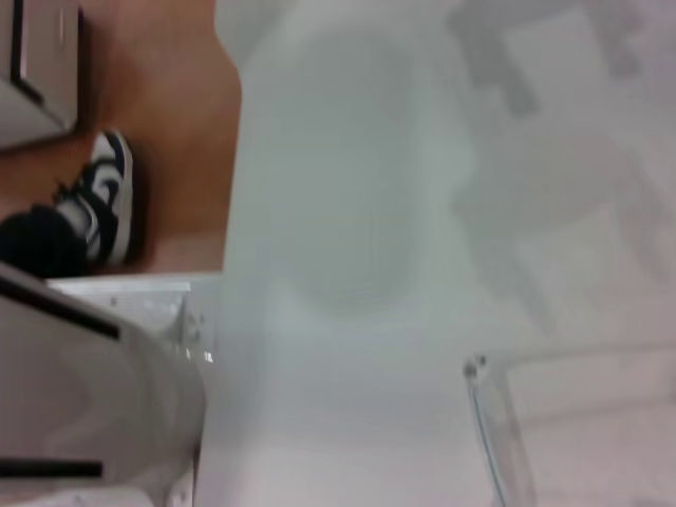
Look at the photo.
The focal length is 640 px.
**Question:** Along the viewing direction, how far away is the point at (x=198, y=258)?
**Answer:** about 113.9 centimetres

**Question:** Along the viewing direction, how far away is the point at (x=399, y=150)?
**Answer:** about 35.0 centimetres

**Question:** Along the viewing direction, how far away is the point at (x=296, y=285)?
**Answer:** about 33.7 centimetres

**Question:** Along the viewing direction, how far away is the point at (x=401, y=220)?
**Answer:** about 33.7 centimetres

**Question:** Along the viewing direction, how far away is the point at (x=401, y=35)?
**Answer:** about 37.4 centimetres

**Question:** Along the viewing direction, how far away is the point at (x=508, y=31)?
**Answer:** about 36.3 centimetres

